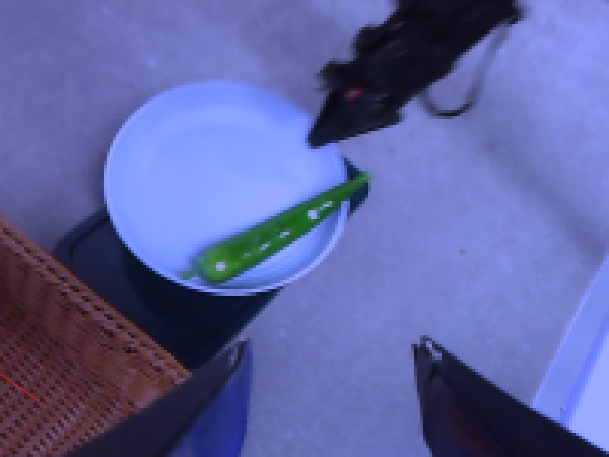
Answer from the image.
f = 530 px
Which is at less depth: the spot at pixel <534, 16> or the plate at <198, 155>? plate at <198, 155>
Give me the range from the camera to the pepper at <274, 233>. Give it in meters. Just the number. 0.470
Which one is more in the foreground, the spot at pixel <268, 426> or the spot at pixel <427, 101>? spot at pixel <268, 426>
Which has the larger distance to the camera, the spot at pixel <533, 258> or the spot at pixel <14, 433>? spot at pixel <533, 258>
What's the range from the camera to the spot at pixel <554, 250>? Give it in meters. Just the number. 0.552
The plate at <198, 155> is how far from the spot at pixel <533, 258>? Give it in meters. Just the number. 0.354
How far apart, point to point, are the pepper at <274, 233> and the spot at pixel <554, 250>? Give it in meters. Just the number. 0.302
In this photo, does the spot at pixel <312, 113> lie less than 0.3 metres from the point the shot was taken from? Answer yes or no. No
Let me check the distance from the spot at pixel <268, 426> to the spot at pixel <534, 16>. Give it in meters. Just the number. 0.644
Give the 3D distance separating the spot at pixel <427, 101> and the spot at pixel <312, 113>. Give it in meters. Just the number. 0.143
